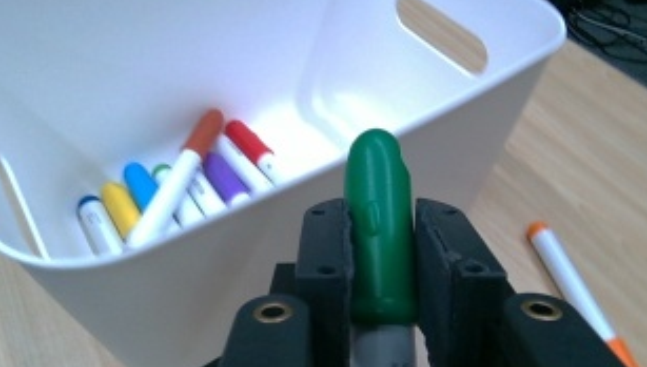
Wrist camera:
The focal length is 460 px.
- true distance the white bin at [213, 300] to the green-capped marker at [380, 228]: 99 mm
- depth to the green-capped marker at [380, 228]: 102 mm
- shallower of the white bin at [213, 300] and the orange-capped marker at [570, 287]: the white bin
